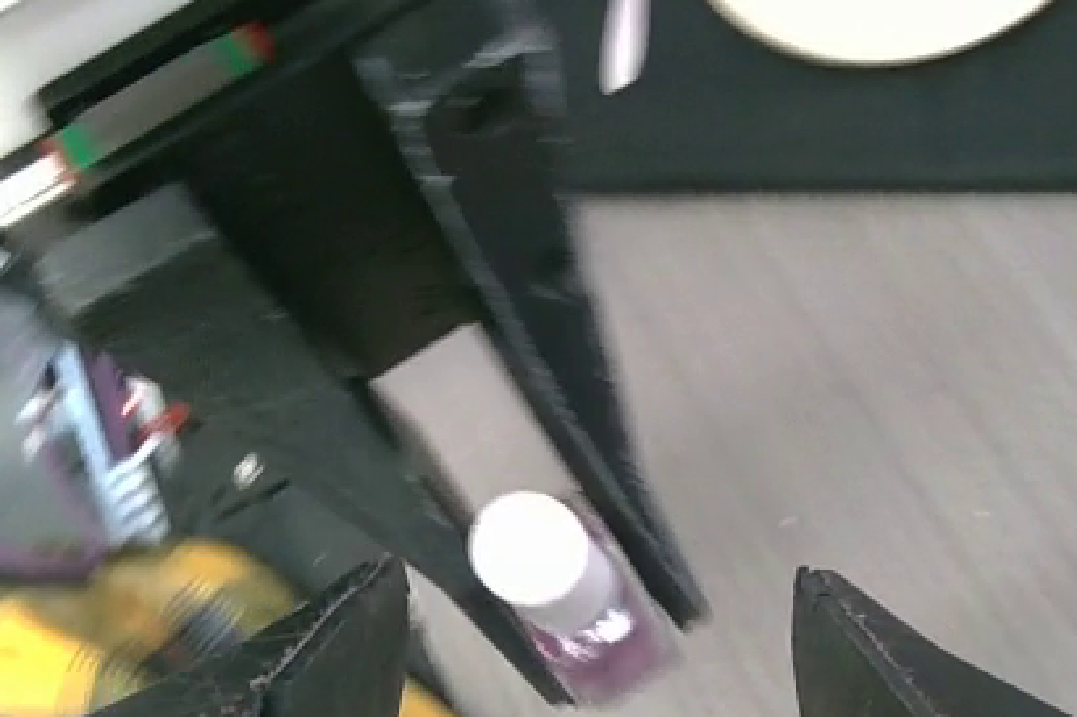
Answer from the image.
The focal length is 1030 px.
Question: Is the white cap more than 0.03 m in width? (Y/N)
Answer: N

